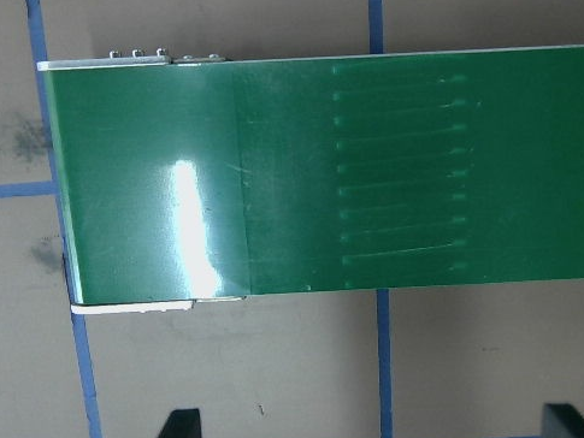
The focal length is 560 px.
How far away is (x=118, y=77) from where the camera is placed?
34.3cm

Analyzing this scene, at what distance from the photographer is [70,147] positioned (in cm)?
35.3

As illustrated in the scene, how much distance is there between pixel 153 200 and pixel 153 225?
1.6 cm

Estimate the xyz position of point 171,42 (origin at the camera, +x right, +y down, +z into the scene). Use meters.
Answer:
(-0.086, -0.127, 0.407)

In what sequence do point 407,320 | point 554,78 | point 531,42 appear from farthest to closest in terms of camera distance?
point 407,320 > point 531,42 > point 554,78

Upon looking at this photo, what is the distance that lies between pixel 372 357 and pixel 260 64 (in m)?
0.250

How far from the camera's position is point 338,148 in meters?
0.347

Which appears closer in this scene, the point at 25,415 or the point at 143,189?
the point at 143,189

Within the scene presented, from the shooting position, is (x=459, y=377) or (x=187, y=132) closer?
(x=187, y=132)

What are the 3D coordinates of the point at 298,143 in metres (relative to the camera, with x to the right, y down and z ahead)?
(0.004, -0.047, 0.348)

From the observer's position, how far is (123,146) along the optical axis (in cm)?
35.2

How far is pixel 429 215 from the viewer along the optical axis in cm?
35.3

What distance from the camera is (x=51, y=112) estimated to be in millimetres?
352

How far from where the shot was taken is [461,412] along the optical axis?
45.7cm

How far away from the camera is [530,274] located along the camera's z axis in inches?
14.06

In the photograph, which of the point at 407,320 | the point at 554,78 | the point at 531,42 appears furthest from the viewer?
the point at 407,320

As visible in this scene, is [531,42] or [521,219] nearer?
[521,219]

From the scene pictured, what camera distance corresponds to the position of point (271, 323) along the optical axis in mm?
448

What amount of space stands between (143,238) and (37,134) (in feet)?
0.444

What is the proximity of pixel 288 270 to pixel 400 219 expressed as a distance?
7.9 cm

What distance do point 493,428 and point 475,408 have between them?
25 millimetres

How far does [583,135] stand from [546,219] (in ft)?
0.189

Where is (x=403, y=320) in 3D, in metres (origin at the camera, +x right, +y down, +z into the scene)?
(0.090, 0.082, 0.443)
